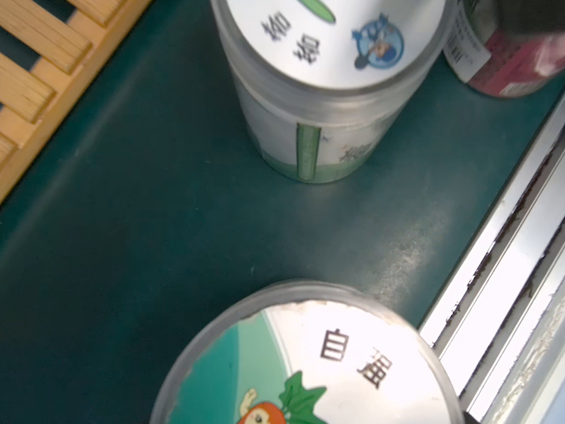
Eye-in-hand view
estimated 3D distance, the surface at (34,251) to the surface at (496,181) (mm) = 270
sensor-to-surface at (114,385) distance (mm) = 166
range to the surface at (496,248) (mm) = 175
